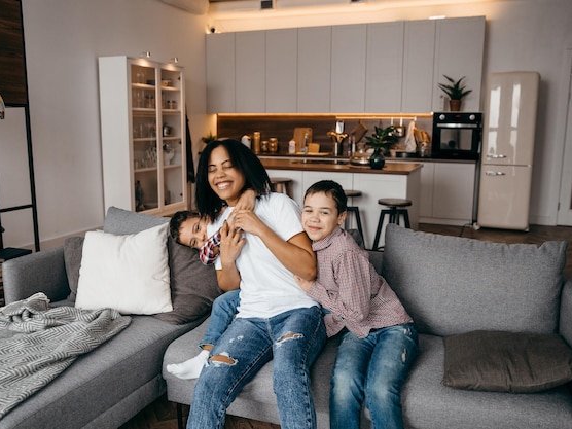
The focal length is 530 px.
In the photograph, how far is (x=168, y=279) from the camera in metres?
2.46

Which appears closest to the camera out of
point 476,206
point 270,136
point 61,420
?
point 61,420

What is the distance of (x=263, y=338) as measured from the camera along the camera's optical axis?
1.96 metres

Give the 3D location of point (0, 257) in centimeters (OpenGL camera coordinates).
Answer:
(-186, -28, -344)

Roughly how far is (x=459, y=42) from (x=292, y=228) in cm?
548

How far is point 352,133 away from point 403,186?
2440 mm

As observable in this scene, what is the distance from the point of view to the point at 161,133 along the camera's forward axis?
610 centimetres

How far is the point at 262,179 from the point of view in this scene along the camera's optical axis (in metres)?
2.16

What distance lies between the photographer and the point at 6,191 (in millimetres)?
4730

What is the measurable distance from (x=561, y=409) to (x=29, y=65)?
4.98 metres

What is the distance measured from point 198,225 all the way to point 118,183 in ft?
11.7

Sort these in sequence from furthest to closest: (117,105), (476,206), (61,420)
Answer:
1. (476,206)
2. (117,105)
3. (61,420)

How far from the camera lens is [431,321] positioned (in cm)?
223

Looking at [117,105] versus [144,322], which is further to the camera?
[117,105]

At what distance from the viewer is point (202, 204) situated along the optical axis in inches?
88.9

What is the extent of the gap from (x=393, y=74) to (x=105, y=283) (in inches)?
216

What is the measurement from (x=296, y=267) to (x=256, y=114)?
20.7ft

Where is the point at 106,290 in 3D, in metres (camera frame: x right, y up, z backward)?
(-0.82, -0.35, -2.41)

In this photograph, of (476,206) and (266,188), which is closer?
(266,188)

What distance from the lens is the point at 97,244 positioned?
252 cm

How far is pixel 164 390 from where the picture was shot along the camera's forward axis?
2256 millimetres

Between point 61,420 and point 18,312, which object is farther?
point 18,312

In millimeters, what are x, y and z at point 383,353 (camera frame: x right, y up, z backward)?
(343, -490, -1858)
